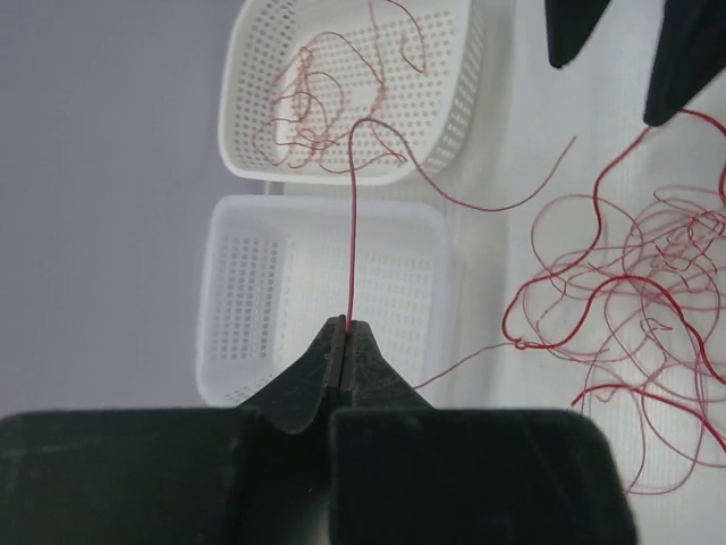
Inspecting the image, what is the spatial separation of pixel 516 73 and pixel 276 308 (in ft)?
1.346

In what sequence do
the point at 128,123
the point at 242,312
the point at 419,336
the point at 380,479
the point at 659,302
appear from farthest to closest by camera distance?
the point at 242,312 > the point at 128,123 > the point at 419,336 > the point at 659,302 > the point at 380,479

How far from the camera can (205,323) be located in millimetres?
568

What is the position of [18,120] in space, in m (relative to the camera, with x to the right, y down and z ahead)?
(-0.344, -0.156, 0.435)

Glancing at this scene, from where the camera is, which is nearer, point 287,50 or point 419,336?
point 419,336

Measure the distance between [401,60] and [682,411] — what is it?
0.442 metres

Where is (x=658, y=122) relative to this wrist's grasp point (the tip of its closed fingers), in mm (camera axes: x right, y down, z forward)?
(132, -84, 40)

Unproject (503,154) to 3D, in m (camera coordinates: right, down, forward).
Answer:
(0.134, -0.121, 0.433)

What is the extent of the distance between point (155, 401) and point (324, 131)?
16.08 inches

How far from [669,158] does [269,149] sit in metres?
0.479

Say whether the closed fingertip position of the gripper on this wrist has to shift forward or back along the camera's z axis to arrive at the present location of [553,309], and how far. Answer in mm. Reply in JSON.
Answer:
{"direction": "forward", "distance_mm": 249}

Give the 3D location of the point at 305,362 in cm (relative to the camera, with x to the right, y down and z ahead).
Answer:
(-1.4, 1.9, 10.3)

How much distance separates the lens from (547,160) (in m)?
0.406

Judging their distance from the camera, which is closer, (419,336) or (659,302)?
(659,302)

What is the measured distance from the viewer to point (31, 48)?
440 millimetres

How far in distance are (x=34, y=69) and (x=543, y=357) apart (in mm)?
571

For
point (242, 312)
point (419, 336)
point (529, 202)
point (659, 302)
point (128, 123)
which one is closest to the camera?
point (659, 302)

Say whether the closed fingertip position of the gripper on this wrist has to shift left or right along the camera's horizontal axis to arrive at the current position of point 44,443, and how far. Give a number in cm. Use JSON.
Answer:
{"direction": "left", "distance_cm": 1.8}

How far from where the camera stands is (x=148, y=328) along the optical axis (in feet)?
1.793

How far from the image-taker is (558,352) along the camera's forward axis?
0.394 m

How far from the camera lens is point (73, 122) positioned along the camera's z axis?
0.471 meters

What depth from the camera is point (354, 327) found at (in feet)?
0.436

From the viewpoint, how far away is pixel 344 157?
560 mm

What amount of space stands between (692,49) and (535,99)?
0.263 meters

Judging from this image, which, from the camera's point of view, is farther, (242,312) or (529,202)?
(242,312)

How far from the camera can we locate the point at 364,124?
1.775 feet

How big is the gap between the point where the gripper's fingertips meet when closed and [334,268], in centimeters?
41.5
